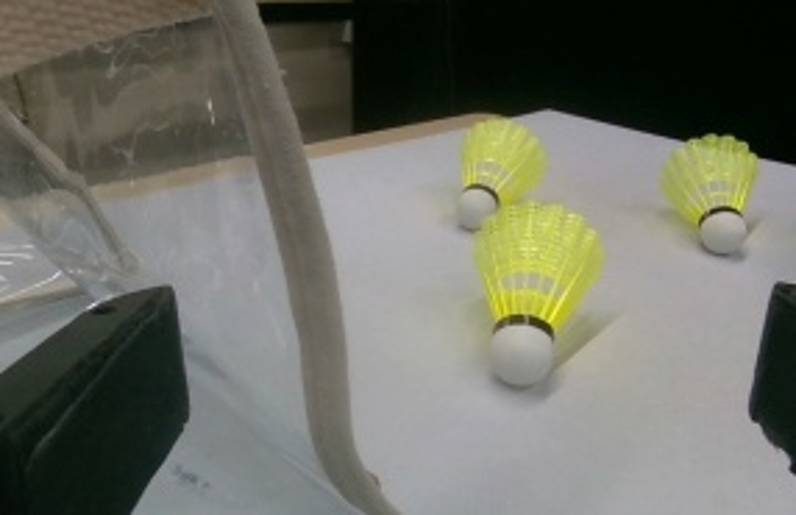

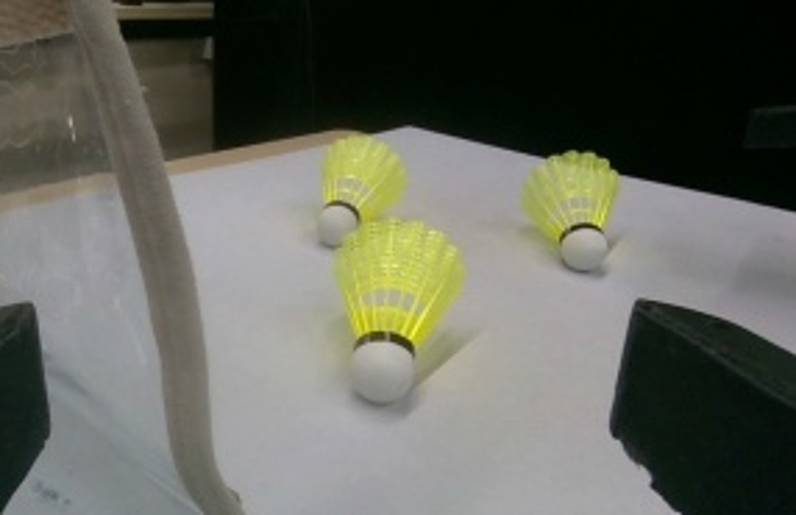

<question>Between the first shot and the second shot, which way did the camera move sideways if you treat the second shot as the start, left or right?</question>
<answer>left</answer>
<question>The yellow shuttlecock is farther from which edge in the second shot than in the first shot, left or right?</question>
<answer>right</answer>
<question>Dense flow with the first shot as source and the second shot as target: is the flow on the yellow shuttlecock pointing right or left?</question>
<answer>left</answer>
